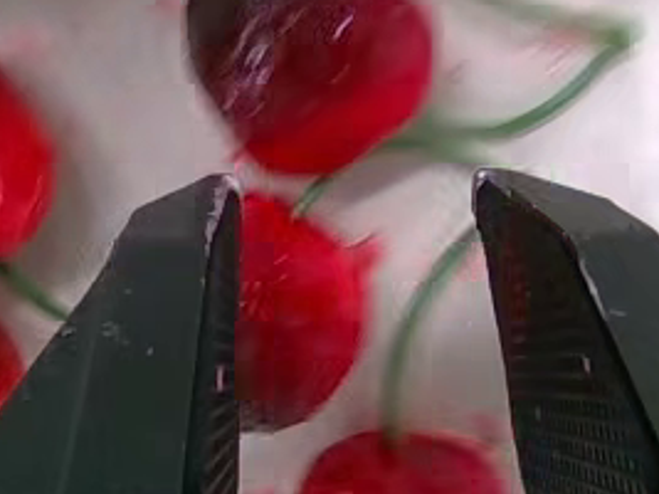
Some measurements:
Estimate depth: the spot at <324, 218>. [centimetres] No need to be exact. It's about 13 centimetres away.
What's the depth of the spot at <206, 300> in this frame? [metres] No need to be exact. That's 0.08 metres.
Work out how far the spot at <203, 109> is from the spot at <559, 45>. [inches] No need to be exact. Roughly 2 inches.
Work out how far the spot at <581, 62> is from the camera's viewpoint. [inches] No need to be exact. It's about 5 inches away.
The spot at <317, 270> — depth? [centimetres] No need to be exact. Roughly 12 centimetres from the viewpoint.
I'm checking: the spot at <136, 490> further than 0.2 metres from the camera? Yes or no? no
